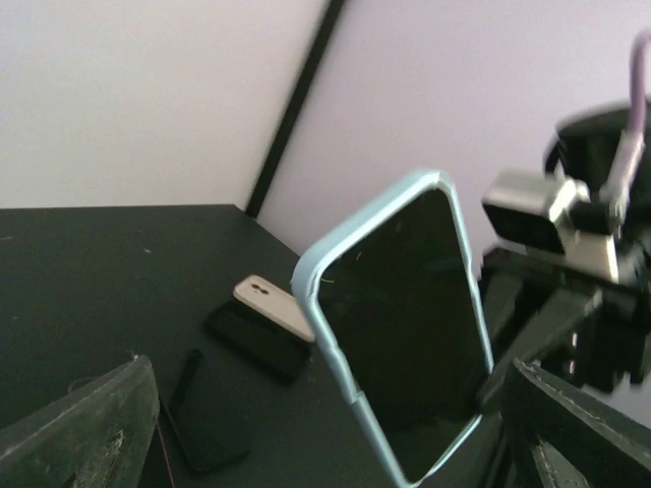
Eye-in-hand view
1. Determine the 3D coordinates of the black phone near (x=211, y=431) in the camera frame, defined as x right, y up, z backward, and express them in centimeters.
(-12.0, -19.0, -40.9)
